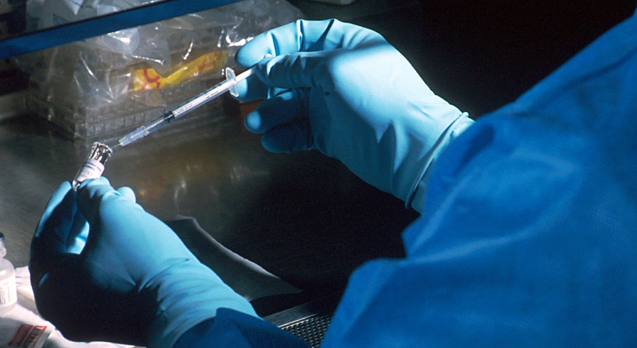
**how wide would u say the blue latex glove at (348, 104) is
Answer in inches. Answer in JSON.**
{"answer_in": 3.7}

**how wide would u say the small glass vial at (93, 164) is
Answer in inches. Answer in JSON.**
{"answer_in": 0.6}

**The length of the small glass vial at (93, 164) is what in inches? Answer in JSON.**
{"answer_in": 1.6}

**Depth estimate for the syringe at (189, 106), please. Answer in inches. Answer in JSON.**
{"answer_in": 28.4}

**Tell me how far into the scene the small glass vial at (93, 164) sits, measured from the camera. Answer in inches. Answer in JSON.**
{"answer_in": 28.0}

